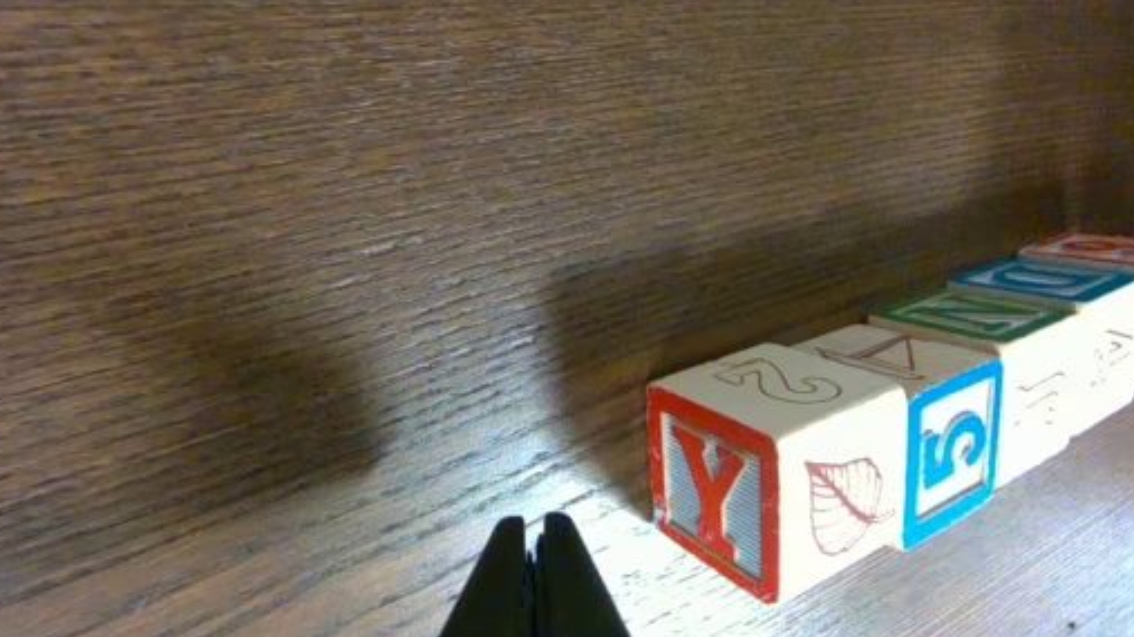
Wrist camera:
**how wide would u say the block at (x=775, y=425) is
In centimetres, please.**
About 4.1 cm, judging by the image.

